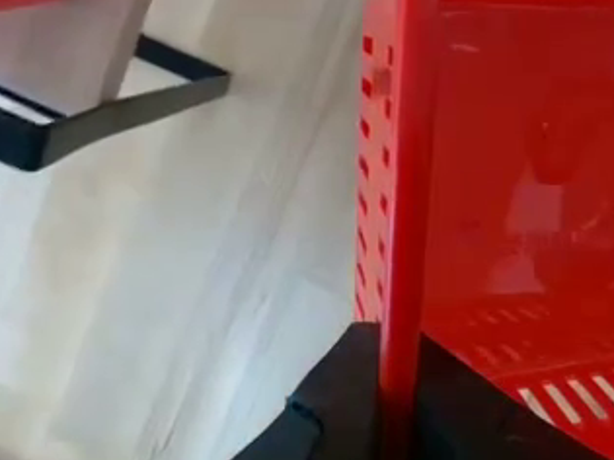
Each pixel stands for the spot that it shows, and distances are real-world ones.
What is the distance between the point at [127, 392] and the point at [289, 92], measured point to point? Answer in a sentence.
A string stretched from the point at [127, 392] to the point at [289, 92] would measure 18.0 centimetres.

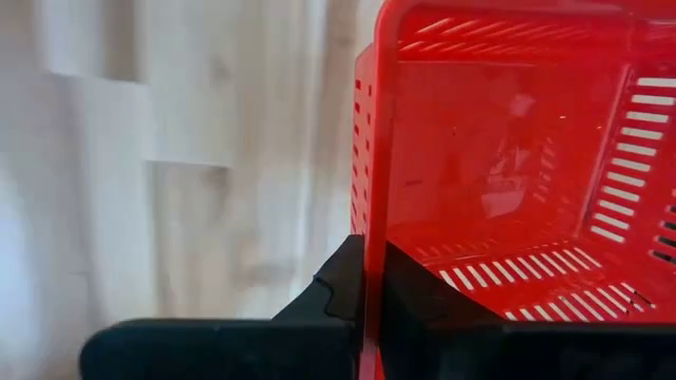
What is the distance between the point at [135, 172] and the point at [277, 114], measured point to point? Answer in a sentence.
A string stretched from the point at [135, 172] to the point at [277, 114] would measure 8.4 centimetres.

